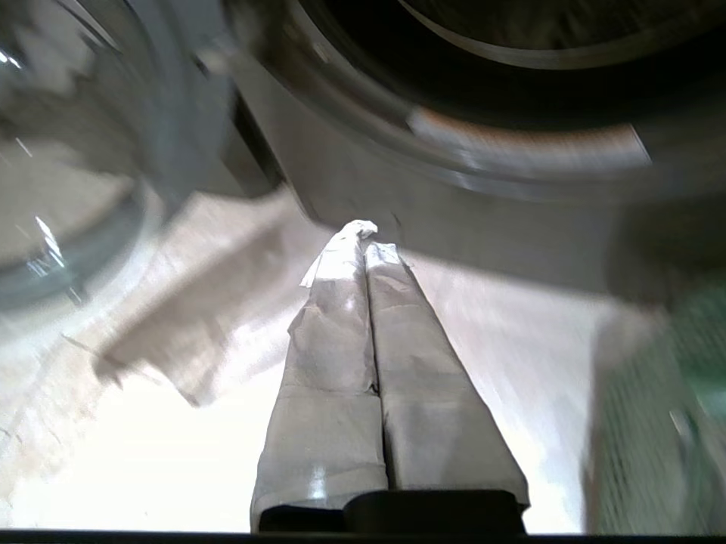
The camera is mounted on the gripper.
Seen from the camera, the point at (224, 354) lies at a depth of 33.9 inches.
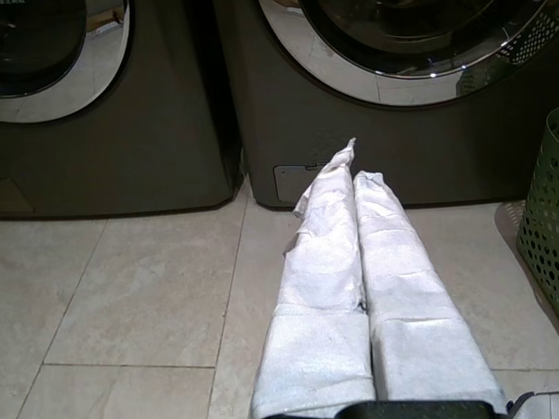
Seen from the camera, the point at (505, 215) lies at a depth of 39.3 inches.
